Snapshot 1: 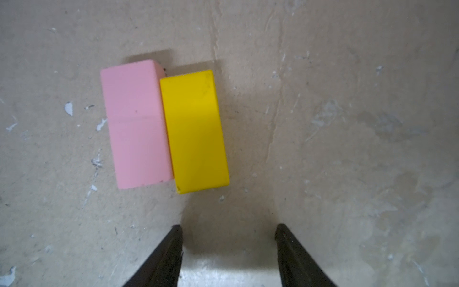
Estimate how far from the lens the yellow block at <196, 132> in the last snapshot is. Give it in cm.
about 8.5cm
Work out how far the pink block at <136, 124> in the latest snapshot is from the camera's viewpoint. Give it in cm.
about 8.6cm
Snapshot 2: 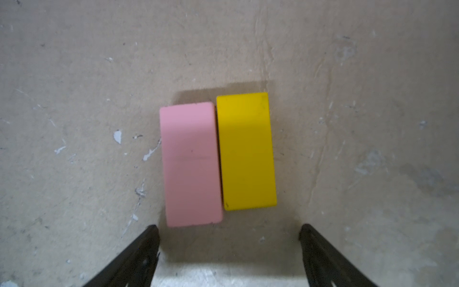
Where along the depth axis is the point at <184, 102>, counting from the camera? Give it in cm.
about 10.3cm
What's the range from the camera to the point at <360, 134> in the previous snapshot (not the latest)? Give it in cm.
about 9.9cm
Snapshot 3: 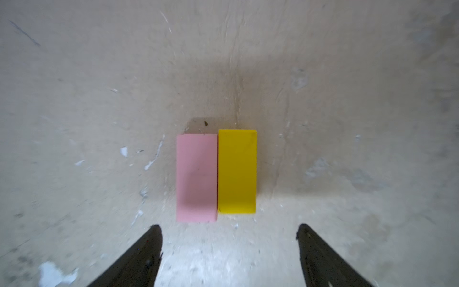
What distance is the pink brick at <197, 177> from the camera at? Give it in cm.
about 11.7cm
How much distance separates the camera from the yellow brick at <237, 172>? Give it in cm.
about 11.8cm
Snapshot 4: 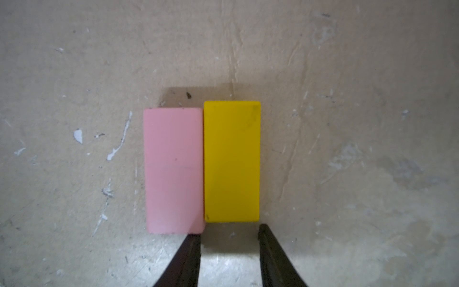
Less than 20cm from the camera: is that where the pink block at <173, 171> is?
yep
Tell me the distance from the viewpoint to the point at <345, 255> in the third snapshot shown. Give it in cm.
about 13.4cm
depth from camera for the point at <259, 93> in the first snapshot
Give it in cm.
about 9.9cm
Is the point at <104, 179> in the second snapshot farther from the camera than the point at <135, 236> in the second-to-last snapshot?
nope
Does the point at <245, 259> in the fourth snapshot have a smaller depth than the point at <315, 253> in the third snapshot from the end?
nope
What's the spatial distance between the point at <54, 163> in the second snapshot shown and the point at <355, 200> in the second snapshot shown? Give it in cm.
about 18.7cm
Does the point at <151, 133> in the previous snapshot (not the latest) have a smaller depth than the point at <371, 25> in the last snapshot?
nope
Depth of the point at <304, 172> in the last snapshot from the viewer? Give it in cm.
about 9.6cm
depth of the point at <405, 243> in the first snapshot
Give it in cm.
about 9.8cm
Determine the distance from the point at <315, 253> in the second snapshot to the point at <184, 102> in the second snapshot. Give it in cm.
about 10.3cm
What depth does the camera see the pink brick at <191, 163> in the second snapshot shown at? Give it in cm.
about 8.7cm
